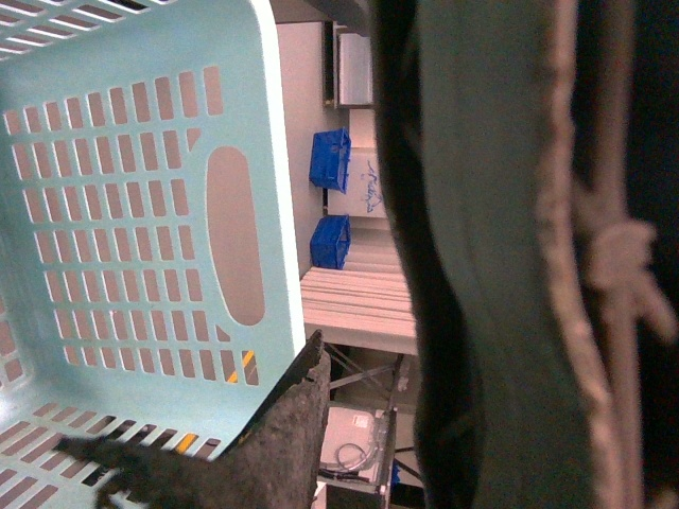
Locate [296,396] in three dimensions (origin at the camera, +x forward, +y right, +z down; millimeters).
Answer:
(78, -8, 25)

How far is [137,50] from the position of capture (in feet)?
0.759

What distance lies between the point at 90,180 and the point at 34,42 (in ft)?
0.261

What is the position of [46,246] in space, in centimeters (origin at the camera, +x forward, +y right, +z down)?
(28.8, -20.1, -0.9)

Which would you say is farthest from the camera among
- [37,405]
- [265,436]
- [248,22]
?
[37,405]

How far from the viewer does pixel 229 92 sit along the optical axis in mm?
227

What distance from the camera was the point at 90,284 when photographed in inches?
11.41

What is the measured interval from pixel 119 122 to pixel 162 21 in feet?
0.216

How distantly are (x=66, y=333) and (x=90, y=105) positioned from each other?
0.163m

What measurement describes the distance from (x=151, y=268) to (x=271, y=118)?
13.1cm

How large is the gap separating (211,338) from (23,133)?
0.581ft

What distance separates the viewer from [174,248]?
0.269 metres

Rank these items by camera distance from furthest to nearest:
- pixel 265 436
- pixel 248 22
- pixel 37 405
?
1. pixel 37 405
2. pixel 248 22
3. pixel 265 436

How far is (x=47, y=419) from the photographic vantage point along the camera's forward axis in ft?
0.949

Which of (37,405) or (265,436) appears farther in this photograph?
(37,405)

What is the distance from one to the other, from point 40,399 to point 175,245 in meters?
0.160

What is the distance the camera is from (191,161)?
250 mm

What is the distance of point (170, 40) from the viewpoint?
22.6 centimetres

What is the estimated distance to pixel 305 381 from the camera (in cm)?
8.3

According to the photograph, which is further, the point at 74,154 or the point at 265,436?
the point at 74,154

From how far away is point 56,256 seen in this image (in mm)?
288

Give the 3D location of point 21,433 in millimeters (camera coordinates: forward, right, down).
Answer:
(278, -210, 115)
